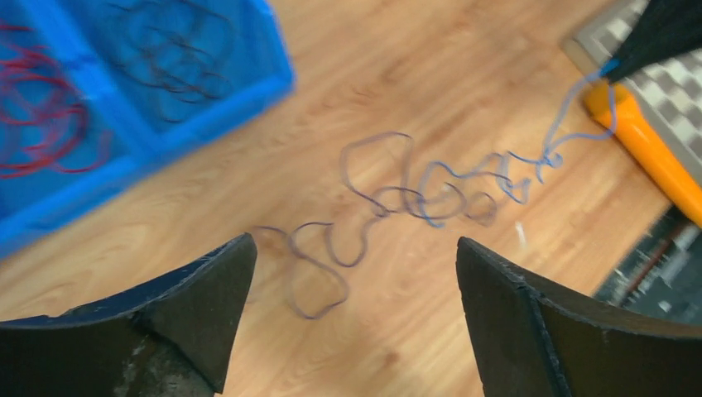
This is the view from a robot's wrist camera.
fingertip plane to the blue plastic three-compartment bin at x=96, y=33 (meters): 0.290
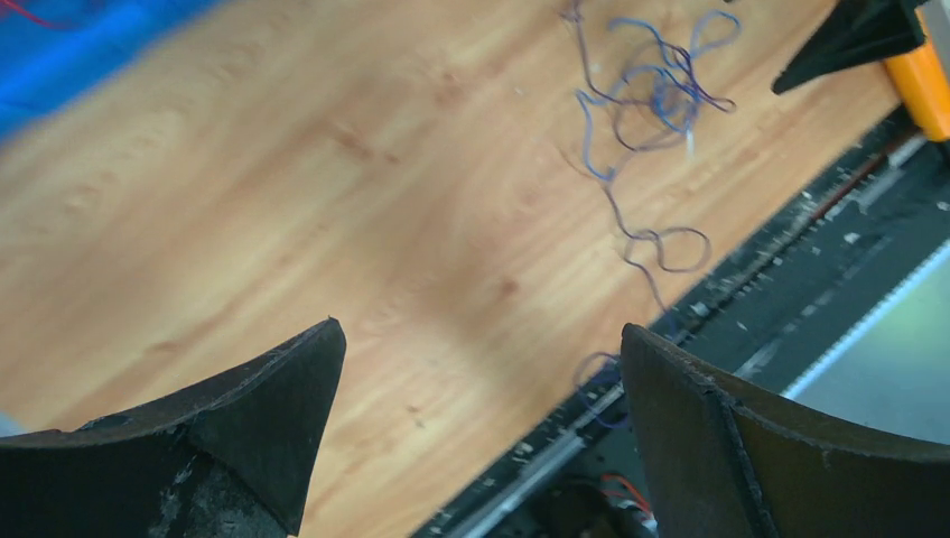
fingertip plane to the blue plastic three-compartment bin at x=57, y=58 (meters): 0.194
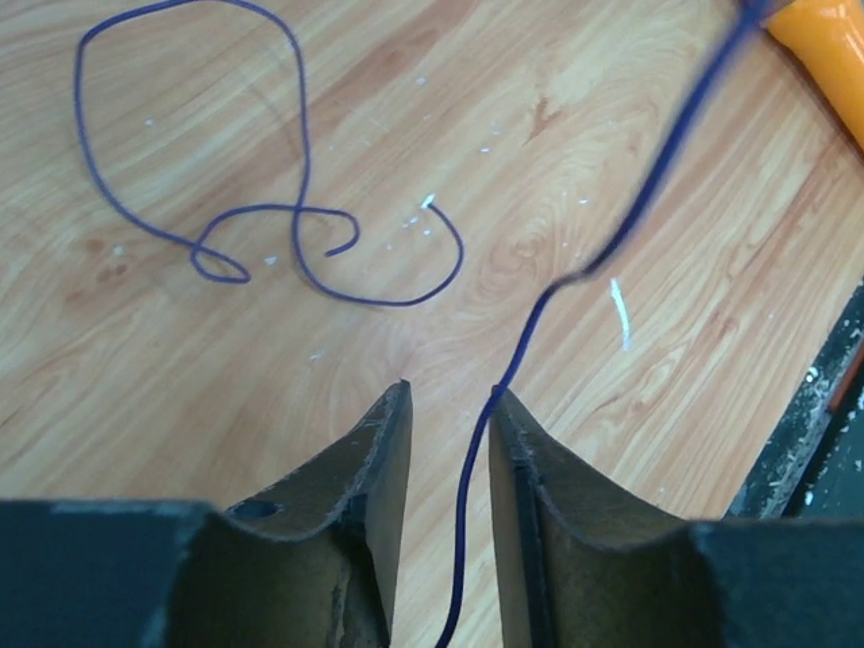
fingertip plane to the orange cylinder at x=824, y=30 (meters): 0.243
